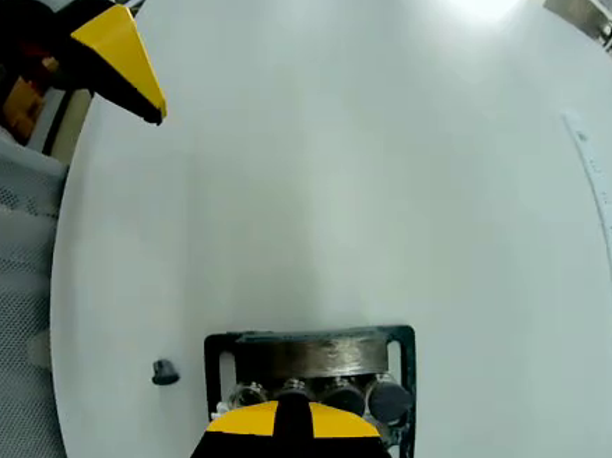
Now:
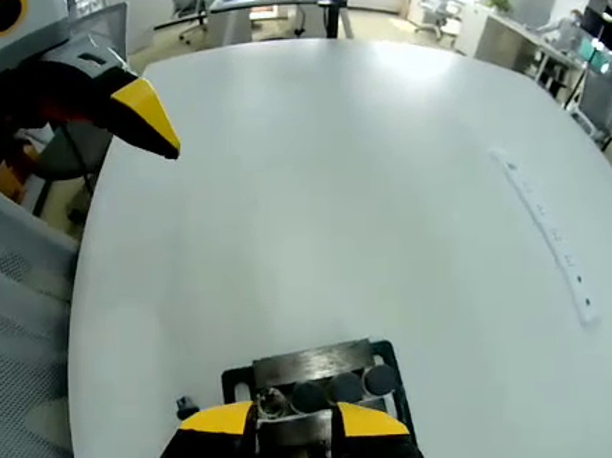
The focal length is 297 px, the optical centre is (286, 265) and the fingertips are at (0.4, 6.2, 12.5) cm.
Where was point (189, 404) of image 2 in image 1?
[168, 370]
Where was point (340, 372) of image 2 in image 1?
[344, 373]
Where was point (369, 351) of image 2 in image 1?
[385, 343]
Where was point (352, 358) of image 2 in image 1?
[363, 357]
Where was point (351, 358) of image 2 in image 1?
[361, 357]
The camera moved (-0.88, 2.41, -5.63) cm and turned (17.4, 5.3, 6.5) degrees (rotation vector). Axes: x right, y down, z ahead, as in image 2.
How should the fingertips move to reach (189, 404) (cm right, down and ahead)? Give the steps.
Same point in image 1: (168, 370)
Lens distortion: large, but it mostly cancels out here
With the camera's turn undone = (168, 370) rotated by (-17.4, -5.3, -6.5) degrees = (130, 515)
Shift in y = 515 - 404 = 111 px
Pixels from centre = 515 - 265 = 250 px
Depth = (focal length * move down - pixels from centre * move ahead) / shift = (297 * 2.41 - 250 * (-5.63)) / 111 = (715.77 - (-1407.5)) / 111 = 2123.27 / 111 = 19.1 cm
Right of the camera ≈ -7.1 cm
Down from the camera ≈ 10.1 cm
From the fingertips = (right, down, depth) - fingertips = (-7.1, 10.1, 19.1) - (0.4, 6.2, 12.5) = (-7.5, 3.9, 6.6) cm
If I closed now, would that point be between the fingertips? no
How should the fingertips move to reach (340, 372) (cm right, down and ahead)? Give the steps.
Same point in image 1: (344, 373)
Lens distortion: small
With the camera's turn undone = (344, 373) rotated by (-17.4, -5.3, -6.5) degrees = (343, 481)
Shift in y = 481 - 372 = 109 px
Pixels from centre = 481 - 265 = 216 px
Depth = (focal length * move down - pixels from centre * move ahead) / shift = (297 * 2.41 - 216 * (-5.63)) / 109 = (715.77 - (-1216.08)) / 109 = 1931.85 / 109 = 17.7 cm
Right of the camera ≈ 3.4 cm
Down from the camera ≈ 6.8 cm
From the fingertips = (right, down, depth) - fingertips = (3.4, 6.8, 17.7) - (0.4, 6.2, 12.5) = (3.0, 0.6, 5.2) cm
If I closed now, would that point be between the fingertips? no
